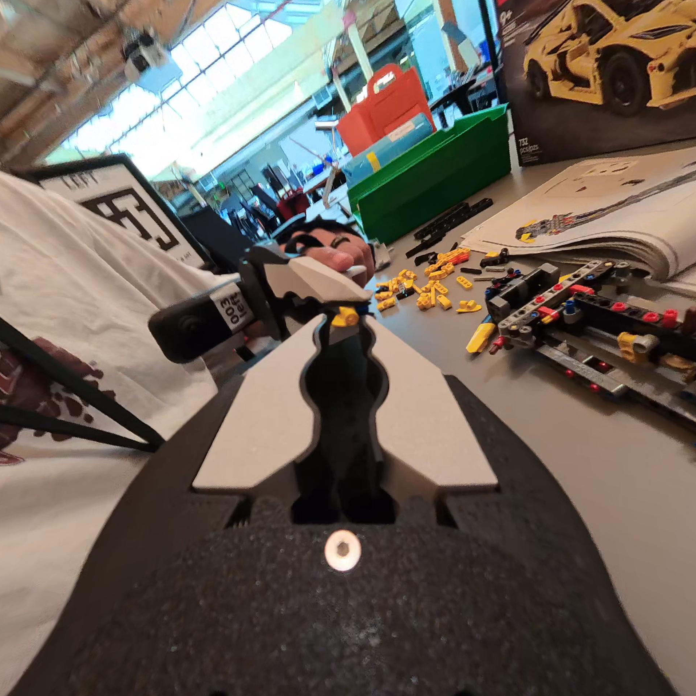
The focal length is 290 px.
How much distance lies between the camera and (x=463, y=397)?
3.39 inches

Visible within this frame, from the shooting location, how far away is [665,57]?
0.305 meters

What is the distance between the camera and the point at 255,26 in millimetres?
4730

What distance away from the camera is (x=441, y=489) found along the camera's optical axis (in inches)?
2.47

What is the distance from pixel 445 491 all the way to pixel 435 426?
0.058 ft

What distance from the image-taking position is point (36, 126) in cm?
397.9

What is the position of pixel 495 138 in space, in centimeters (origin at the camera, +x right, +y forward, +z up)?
(25.0, 49.5, 35.2)

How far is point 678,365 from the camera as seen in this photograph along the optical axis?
0.155 metres

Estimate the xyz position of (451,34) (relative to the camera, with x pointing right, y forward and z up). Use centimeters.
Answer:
(97.4, 274.8, 292.7)

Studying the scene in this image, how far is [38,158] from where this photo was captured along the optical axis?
13.704 ft

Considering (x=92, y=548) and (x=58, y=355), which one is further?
(x=58, y=355)

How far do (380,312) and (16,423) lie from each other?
13.52 inches

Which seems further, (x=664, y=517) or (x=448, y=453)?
(x=664, y=517)

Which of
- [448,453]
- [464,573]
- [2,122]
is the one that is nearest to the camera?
[464,573]

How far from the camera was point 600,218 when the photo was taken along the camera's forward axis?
27.7 centimetres

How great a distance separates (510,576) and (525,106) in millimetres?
629

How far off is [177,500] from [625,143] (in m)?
0.582

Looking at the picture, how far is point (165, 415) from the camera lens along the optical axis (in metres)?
0.297

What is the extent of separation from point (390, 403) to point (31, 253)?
36.7cm

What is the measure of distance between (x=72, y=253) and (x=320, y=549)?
1.319 ft

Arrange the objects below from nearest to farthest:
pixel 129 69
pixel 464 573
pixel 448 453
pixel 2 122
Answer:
pixel 464 573 < pixel 448 453 < pixel 129 69 < pixel 2 122

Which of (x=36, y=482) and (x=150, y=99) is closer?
(x=36, y=482)

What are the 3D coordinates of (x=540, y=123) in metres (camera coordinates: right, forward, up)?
(0.295, 0.449, 0.343)
